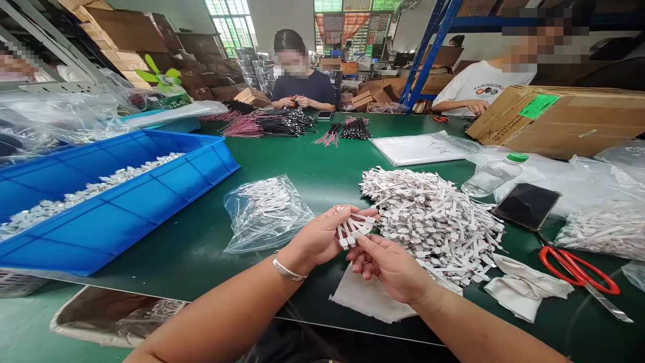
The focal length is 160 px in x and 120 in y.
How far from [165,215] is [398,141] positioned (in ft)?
2.611

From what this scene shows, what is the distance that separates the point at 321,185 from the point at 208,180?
0.311 meters

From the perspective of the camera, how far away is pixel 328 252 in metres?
0.219

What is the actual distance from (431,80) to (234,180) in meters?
2.124

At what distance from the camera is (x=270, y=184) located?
443mm

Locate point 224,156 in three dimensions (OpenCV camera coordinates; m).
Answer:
(-0.302, -0.088, 0.452)

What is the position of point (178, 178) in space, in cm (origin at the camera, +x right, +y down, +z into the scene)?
(-34.7, -0.2, 36.1)

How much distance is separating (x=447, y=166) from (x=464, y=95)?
86.8 centimetres

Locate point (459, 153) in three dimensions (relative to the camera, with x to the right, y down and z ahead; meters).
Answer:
(0.478, -0.124, 0.576)

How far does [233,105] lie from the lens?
1.026 m

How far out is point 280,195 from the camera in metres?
0.407

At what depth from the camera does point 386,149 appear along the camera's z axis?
1.981 ft

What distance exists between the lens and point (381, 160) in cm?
57.8

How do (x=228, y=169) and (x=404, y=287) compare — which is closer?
(x=404, y=287)

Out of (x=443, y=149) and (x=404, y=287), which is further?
(x=443, y=149)

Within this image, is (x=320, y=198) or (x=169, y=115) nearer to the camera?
(x=320, y=198)

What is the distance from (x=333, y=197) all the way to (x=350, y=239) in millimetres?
191

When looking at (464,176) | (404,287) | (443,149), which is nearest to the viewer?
(404,287)

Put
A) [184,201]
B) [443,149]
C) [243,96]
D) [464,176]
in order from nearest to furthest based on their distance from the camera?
1. [184,201]
2. [464,176]
3. [443,149]
4. [243,96]

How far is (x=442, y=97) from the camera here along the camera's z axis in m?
0.993

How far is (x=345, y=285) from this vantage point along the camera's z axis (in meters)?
0.249

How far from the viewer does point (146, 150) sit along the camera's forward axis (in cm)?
51.7

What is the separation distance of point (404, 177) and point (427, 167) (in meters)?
0.244
